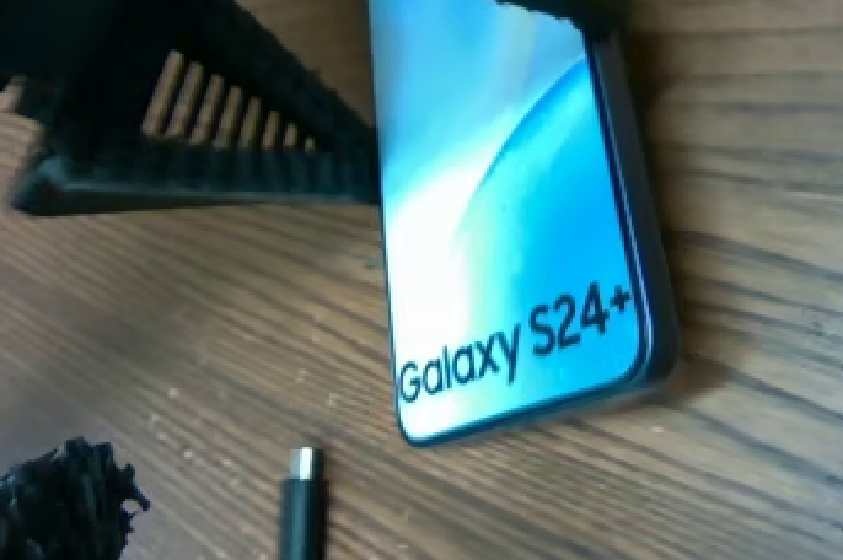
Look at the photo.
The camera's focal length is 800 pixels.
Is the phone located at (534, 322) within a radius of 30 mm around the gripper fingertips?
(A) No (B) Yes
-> (A)
